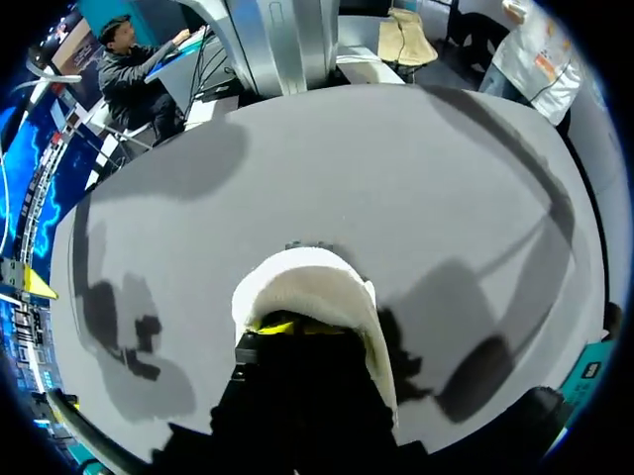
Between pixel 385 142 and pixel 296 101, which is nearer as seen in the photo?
pixel 385 142

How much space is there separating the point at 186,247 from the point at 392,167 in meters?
0.242

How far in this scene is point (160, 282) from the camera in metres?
0.194

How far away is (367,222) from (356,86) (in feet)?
0.748

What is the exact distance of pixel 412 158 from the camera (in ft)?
0.679

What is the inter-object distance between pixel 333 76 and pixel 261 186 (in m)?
0.612

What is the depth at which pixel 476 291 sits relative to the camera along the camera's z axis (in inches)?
6.15

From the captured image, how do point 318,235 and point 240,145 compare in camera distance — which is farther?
point 240,145

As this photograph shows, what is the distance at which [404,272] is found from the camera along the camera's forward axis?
173mm

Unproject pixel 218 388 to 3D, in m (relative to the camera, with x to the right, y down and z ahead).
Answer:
(-0.091, 0.151, 0.153)

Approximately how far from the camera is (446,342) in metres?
0.147

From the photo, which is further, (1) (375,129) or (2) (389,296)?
(1) (375,129)

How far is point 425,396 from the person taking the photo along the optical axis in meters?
0.132

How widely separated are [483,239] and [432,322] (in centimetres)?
10.8

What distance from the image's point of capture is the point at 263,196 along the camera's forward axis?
0.691 feet

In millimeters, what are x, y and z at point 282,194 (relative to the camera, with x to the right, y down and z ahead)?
(-28, -43, 209)

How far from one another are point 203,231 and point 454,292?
263 mm

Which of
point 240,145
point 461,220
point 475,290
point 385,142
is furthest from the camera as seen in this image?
point 240,145

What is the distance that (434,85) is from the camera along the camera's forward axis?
25.0 centimetres

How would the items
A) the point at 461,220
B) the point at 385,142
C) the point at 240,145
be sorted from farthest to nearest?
the point at 240,145 > the point at 385,142 > the point at 461,220

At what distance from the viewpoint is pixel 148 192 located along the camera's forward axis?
238 mm

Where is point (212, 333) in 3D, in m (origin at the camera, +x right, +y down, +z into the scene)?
(-0.095, 0.094, 0.172)

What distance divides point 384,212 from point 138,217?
1.059ft
